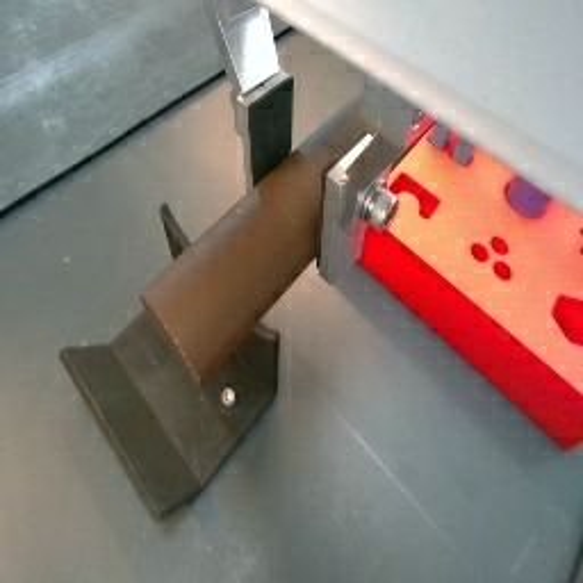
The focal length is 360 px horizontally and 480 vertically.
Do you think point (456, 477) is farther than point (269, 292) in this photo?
Yes

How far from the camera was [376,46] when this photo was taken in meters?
0.073

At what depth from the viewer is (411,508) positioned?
0.827ft

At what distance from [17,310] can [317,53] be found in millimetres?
427

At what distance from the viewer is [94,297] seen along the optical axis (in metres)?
0.316

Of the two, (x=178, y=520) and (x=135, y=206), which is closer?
(x=178, y=520)

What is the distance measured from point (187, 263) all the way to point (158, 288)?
0.012m

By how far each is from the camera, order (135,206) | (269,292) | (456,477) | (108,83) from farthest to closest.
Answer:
(108,83)
(135,206)
(456,477)
(269,292)

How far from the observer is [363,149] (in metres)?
0.117

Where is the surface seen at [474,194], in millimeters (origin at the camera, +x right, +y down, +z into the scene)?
(171, -65, 318)

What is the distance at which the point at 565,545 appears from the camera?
0.245m

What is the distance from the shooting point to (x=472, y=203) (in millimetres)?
312

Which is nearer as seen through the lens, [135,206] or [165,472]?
[165,472]

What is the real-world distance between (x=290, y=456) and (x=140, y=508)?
0.109 m

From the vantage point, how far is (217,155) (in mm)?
398

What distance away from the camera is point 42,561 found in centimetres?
23.1

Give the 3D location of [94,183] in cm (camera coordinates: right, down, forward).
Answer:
(-20.2, -8.6, 37.5)

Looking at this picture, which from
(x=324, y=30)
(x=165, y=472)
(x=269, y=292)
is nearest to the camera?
(x=324, y=30)

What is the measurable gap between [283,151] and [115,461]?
0.214 m

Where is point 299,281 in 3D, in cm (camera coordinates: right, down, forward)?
(1.4, -0.7, 33.2)

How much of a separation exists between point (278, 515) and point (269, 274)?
0.170 m

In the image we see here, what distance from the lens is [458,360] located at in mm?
302

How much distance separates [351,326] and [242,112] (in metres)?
0.207
